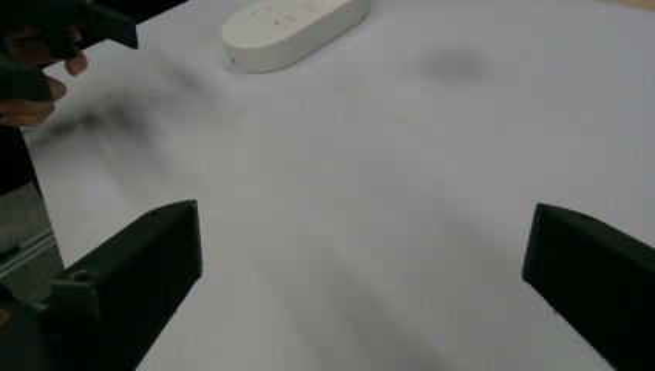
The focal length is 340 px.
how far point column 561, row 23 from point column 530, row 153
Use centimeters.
16.9 cm
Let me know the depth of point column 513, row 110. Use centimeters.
25.5 cm
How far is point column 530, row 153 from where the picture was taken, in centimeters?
22.8 cm
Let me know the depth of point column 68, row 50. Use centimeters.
29.0 cm
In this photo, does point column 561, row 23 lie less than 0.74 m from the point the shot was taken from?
yes
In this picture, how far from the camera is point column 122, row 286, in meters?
0.062 m
